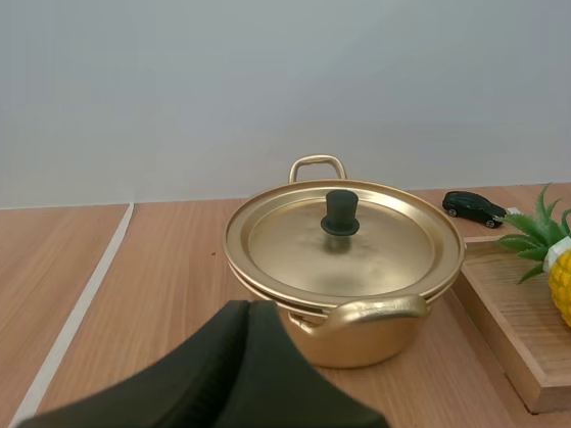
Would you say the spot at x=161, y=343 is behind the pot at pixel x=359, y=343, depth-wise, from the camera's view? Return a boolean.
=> true
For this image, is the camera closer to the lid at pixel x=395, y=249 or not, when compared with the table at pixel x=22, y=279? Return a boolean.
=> true
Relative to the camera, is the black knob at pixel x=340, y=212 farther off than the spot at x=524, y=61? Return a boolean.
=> false
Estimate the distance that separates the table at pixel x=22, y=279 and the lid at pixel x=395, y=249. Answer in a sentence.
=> The real-world distance between the table at pixel x=22, y=279 and the lid at pixel x=395, y=249 is approximately 336 millimetres.
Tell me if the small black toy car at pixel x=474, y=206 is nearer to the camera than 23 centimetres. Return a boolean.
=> false
